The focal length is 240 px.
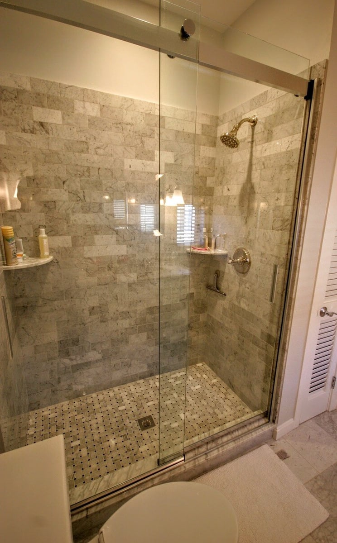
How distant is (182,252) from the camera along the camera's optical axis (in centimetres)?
168

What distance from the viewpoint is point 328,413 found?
191 cm

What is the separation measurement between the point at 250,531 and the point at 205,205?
2.15 meters

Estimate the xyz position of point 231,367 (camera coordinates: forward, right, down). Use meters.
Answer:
(2.12, 0.56, 0.86)

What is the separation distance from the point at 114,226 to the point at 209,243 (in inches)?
34.4

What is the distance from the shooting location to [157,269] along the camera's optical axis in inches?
81.3

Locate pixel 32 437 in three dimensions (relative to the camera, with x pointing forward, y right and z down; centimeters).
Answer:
(164, -94, 115)

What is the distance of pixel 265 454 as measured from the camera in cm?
156

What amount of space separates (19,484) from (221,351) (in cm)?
188

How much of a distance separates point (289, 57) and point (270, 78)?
0.99ft

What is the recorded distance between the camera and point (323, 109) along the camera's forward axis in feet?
4.11

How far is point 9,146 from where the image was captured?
4.86 feet

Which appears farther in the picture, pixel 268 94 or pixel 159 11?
pixel 268 94

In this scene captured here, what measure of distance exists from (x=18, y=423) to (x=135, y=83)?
2.40m

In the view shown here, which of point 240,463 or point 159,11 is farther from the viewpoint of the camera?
point 240,463

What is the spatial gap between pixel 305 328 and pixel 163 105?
5.53 ft

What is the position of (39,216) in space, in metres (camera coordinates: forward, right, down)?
(1.63, -0.89, -0.38)

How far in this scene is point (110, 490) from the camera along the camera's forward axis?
48.0 inches

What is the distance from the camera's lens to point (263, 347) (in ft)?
5.74

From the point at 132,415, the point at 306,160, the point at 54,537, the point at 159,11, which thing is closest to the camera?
the point at 54,537

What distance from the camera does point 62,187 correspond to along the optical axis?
5.41 ft

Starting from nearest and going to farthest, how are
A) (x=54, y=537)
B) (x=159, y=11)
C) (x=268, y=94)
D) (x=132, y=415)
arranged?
1. (x=54, y=537)
2. (x=159, y=11)
3. (x=268, y=94)
4. (x=132, y=415)

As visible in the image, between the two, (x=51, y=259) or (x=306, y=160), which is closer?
(x=306, y=160)
